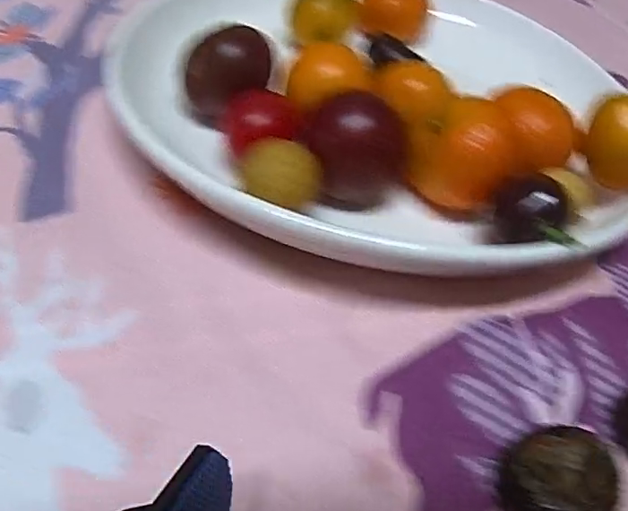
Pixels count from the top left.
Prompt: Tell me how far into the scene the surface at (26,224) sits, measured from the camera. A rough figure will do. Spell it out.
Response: Nineteen centimetres.

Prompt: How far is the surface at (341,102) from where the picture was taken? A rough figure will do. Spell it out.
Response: Eighteen centimetres.

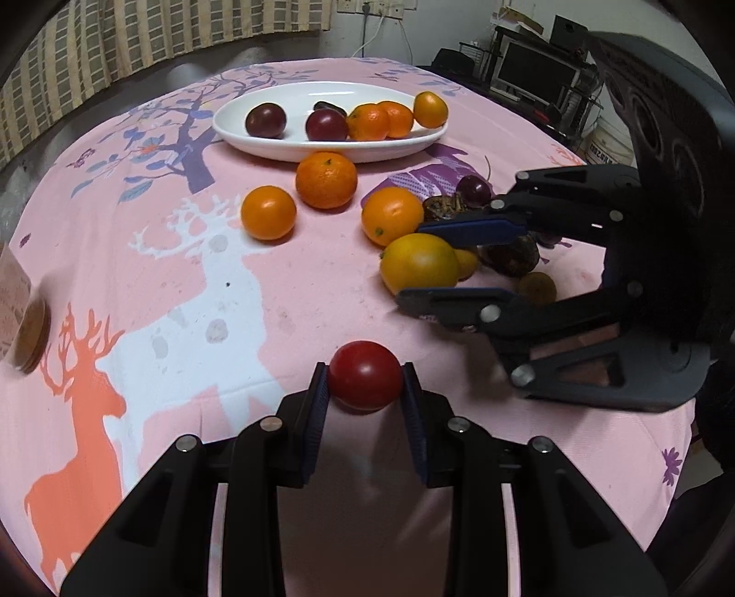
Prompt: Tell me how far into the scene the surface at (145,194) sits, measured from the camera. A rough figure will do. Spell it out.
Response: Nineteen centimetres.

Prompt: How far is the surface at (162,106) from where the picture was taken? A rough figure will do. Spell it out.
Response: Thirty-three centimetres.

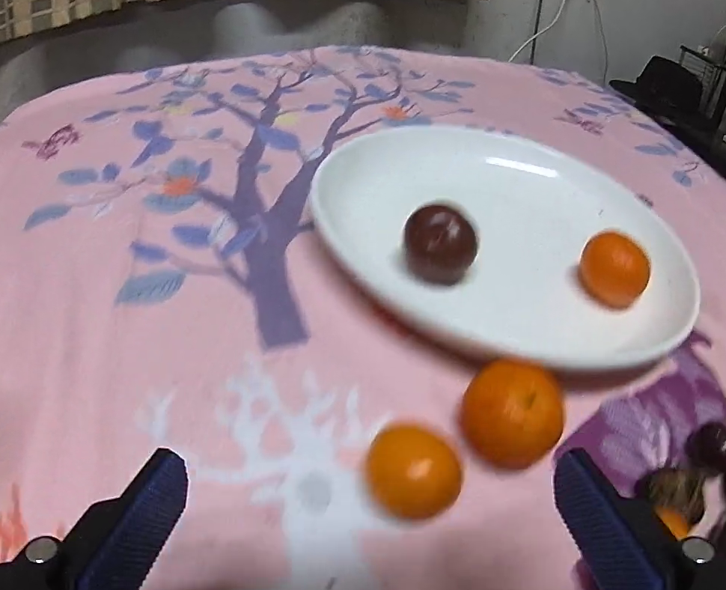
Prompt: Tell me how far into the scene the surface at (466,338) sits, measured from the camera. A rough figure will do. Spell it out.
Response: Nineteen centimetres.

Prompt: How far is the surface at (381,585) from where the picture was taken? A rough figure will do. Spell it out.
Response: Fourteen centimetres.

